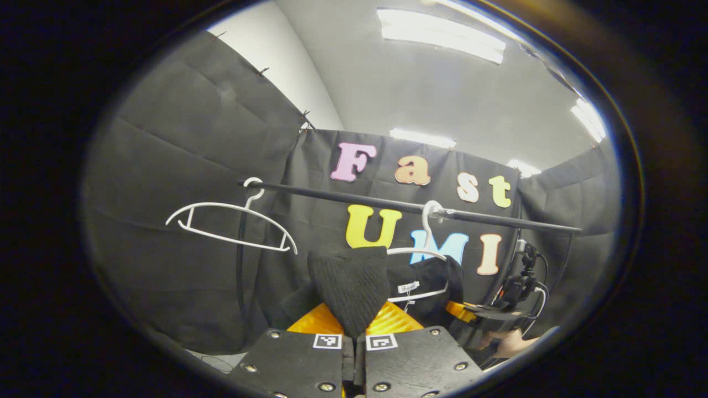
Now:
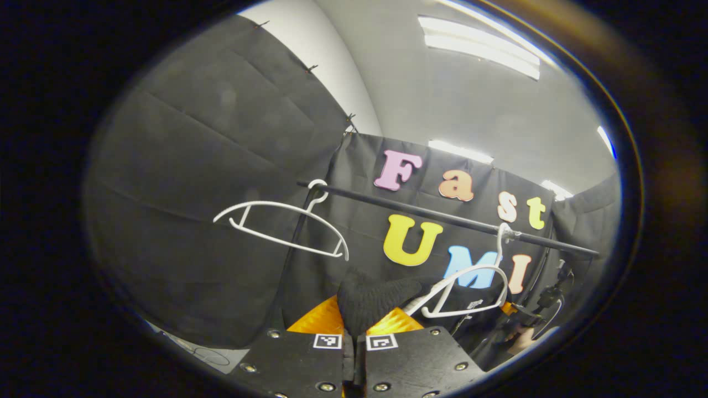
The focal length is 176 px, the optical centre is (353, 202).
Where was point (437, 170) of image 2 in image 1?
[393, 157]
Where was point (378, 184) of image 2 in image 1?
[334, 177]
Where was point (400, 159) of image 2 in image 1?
[355, 150]
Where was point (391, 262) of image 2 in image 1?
[354, 252]
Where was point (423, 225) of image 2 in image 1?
[382, 213]
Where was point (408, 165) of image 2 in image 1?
[363, 155]
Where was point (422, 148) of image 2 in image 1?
[376, 138]
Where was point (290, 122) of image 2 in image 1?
[242, 126]
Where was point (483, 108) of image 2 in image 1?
[444, 93]
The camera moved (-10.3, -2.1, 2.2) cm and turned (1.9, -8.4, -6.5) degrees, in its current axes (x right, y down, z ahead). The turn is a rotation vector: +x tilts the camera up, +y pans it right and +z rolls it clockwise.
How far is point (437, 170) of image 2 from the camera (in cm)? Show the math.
Same point in image 1: (393, 157)
Lens distortion: too large to triangulate
Depth ≈ 111.1 cm
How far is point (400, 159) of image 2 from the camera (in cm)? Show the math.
Same point in image 1: (355, 150)
Lens distortion: too large to triangulate
Depth ≈ 124.5 cm
